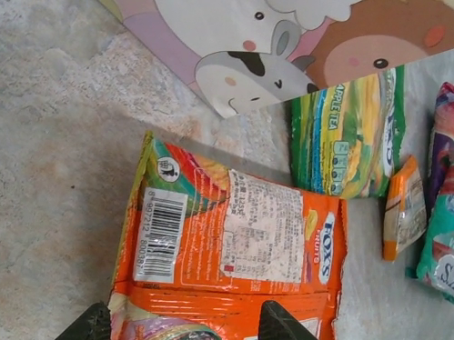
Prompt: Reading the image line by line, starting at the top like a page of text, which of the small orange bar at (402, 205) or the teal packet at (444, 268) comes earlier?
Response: The small orange bar

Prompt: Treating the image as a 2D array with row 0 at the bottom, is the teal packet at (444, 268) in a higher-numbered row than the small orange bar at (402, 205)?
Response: No

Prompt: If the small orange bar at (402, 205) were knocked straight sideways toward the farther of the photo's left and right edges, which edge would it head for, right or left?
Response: Left

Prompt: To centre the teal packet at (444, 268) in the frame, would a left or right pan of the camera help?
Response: Right

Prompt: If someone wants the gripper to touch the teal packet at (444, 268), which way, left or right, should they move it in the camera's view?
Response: Right

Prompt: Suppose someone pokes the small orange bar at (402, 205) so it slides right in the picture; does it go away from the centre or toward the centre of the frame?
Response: Away from the centre

